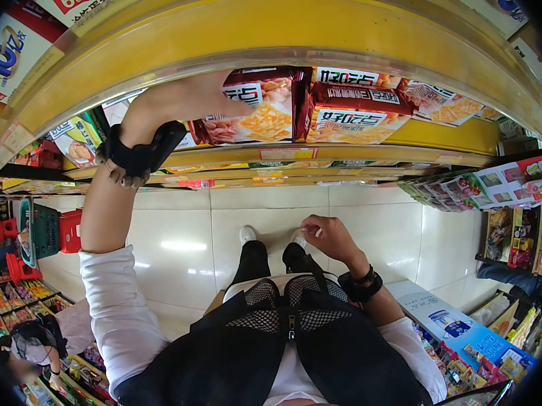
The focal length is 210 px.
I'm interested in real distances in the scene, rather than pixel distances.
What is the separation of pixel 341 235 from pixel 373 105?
241 millimetres

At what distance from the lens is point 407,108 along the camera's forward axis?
18.5cm

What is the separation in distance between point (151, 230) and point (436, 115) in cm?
174.7

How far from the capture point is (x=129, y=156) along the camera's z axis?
0.157 meters

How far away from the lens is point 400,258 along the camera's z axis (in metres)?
1.316

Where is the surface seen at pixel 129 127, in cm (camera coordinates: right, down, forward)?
(-12.6, -6.6, 14.5)

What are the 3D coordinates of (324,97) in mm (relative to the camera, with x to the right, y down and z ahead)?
(56, -109, 191)

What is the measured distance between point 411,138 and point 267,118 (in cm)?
26.9

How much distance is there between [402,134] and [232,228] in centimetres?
119.1

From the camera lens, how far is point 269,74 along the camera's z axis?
0.196 meters

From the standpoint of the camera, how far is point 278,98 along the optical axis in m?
0.221

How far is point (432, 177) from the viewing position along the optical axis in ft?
1.917

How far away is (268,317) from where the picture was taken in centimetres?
27.7

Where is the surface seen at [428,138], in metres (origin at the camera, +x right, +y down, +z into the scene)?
(0.305, -0.118, 0.300)

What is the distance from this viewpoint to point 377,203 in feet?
4.224

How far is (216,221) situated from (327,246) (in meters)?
1.105

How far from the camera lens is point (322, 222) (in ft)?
1.246
